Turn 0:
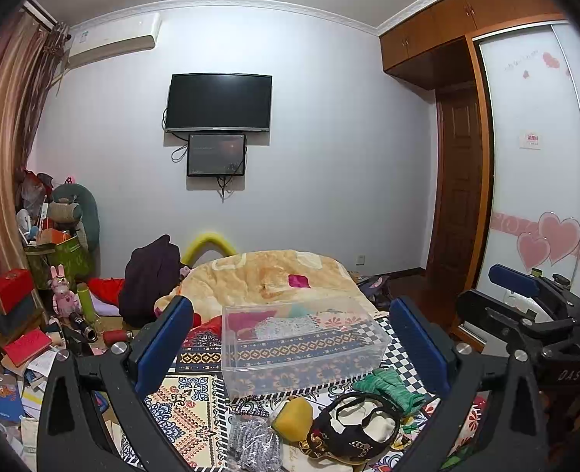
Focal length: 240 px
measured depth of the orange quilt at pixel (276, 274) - 0.95 m.
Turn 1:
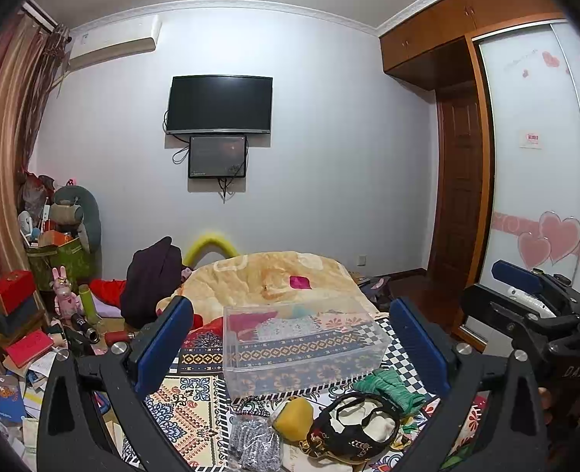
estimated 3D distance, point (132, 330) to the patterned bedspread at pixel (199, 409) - 0.73 m.
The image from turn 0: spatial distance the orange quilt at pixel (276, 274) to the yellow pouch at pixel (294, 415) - 0.73 m.
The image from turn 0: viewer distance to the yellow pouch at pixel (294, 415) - 0.22 m.
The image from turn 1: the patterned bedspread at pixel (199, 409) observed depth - 0.26 m.
